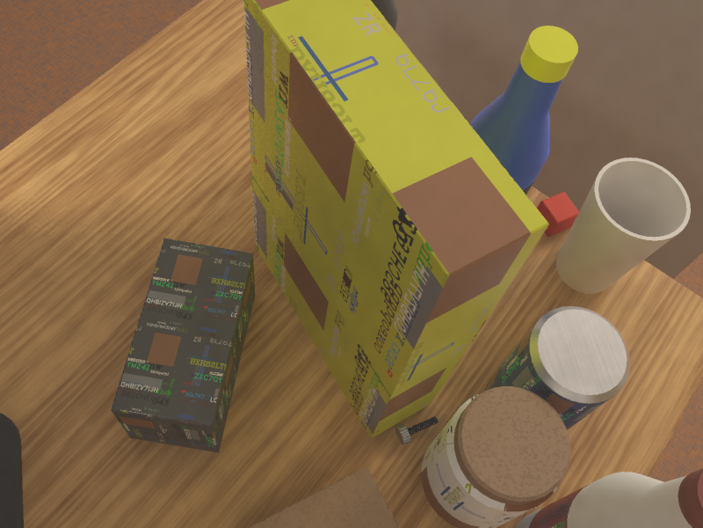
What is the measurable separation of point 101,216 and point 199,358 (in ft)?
0.645

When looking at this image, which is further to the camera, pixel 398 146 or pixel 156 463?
pixel 156 463

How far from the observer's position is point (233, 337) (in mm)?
494

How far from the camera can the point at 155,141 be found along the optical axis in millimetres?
648

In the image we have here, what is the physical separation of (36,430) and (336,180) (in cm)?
31.3

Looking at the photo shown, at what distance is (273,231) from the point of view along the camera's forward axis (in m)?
0.531

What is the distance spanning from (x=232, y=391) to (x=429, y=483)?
161 mm

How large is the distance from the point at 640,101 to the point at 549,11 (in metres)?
0.163

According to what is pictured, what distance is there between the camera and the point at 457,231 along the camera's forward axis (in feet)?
1.023

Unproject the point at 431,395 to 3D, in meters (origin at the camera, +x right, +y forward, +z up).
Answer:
(0.059, 0.528, -0.097)

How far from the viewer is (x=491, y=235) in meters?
0.312

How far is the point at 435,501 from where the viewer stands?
19.77 inches

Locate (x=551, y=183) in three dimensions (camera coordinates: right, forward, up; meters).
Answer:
(0.314, 1.129, 0.126)

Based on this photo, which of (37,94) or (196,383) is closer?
(196,383)

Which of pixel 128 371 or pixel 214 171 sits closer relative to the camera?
pixel 128 371

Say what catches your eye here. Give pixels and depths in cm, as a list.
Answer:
- cube (558, 213): 62.3 cm
- cup (634, 209): 58.4 cm

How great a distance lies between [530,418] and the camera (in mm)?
442

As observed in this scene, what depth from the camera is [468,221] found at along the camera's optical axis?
315 mm
